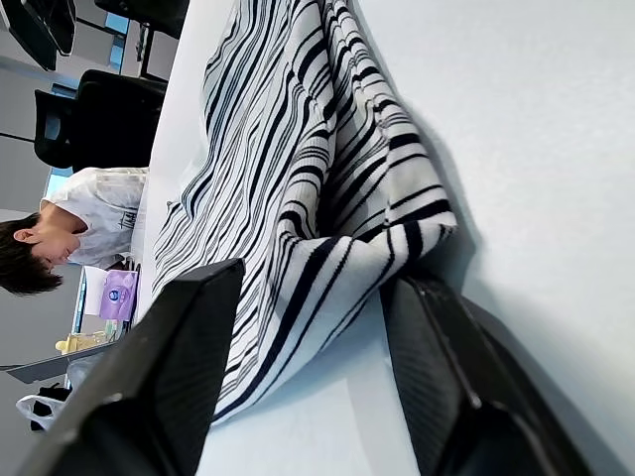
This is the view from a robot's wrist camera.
Determine whether pixel x=225, y=141 is positioned farther from the camera than pixel x=322, y=330. Reply YES or NO. YES
Determine whether pixel x=222, y=114 is positioned farther from the camera than pixel x=578, y=211. Reply YES or NO. YES
Determine whether pixel x=522, y=90 is positioned farther from the camera than pixel x=339, y=66. Reply YES or NO. NO
Please tell me the depth of pixel x=290, y=219 as seen from the camera. (in millimeters) In camera coordinates, pixel x=290, y=219 has a depth of 102 mm.
Say how far pixel x=578, y=211 is from pixel x=225, y=141. (in millimeters) As the crow flies, pixel x=578, y=211 to pixel x=225, y=141 is 250 mm.
